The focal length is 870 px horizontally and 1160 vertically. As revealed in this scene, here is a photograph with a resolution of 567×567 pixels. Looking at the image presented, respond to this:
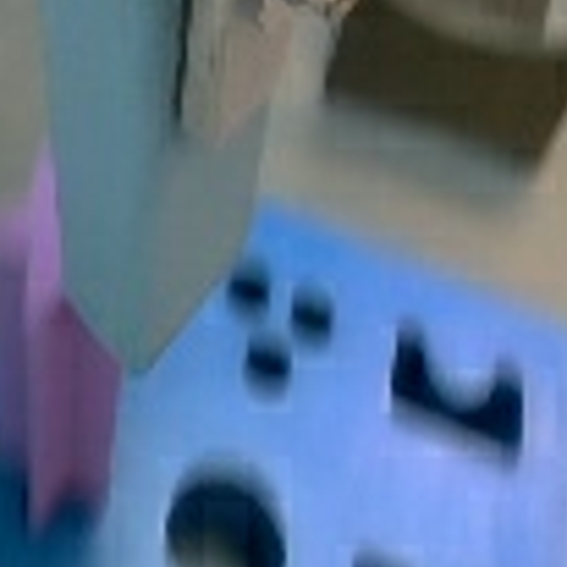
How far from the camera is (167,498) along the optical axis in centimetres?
31.6

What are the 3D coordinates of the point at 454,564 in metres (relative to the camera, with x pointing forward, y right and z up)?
(0.332, 0.059, -0.075)

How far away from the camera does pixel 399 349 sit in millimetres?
376

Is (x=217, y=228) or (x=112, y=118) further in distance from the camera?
(x=217, y=228)

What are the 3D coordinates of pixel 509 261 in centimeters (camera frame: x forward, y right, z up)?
(46.9, 11.1, 0.9)

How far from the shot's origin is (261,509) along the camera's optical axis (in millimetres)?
333

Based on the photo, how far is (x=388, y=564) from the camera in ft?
1.069

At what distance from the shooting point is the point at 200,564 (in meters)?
0.352

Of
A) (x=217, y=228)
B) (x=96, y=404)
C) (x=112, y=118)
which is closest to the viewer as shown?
(x=112, y=118)

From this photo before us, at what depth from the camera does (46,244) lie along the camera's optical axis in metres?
0.230

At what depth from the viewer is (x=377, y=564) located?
1.067ft

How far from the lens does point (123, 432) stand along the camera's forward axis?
0.323m

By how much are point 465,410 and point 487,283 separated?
0.093 metres

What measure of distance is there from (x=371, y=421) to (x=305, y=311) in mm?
45

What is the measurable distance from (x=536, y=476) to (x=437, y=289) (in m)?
0.067

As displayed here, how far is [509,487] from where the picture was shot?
0.351 meters

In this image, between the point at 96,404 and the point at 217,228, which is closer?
the point at 217,228

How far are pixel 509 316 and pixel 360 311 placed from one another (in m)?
0.063

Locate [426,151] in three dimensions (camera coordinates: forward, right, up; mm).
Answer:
(491, 75, 55)

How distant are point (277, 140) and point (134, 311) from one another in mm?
290

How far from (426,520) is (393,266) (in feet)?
0.280

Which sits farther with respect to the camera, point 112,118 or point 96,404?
point 96,404

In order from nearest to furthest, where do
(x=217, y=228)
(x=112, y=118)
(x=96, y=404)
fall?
(x=112, y=118), (x=217, y=228), (x=96, y=404)
